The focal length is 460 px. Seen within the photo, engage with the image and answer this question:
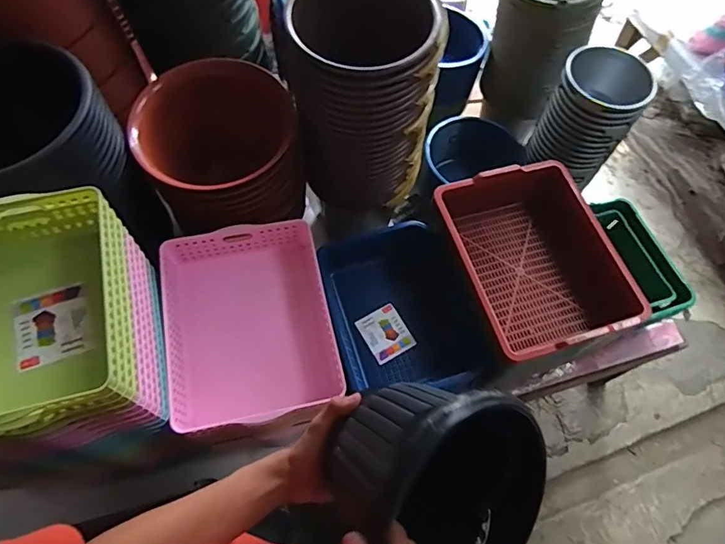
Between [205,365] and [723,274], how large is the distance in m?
1.916

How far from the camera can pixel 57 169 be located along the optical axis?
0.658 meters

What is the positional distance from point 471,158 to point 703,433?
1228 mm

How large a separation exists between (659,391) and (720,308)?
45.0 centimetres

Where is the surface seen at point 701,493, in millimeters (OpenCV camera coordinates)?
(1053, 690, 1411)

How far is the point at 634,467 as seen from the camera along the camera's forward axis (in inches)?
57.63

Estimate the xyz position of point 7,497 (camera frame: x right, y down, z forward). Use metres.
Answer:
(-0.616, 0.391, 0.794)

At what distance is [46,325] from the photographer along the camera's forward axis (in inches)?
23.14

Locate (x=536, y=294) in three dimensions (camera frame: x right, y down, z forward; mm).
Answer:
(363, 46, 951)

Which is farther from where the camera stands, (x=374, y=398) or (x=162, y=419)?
(x=162, y=419)

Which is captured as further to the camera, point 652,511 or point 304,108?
point 652,511

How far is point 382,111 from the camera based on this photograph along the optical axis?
31.37 inches

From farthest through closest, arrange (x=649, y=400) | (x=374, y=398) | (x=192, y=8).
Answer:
(x=649, y=400)
(x=192, y=8)
(x=374, y=398)

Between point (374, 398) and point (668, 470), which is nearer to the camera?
point (374, 398)

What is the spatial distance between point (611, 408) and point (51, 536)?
5.204ft

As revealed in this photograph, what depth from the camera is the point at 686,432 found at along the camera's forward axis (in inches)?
60.25

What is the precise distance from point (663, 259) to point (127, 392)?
1221 mm

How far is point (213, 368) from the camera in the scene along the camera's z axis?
866 millimetres

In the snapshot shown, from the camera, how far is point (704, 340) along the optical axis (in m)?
1.616

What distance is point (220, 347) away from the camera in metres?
0.873

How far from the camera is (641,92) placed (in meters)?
1.002

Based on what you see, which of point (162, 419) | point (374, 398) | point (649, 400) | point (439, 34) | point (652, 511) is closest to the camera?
point (374, 398)

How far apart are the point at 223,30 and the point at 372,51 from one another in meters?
0.324
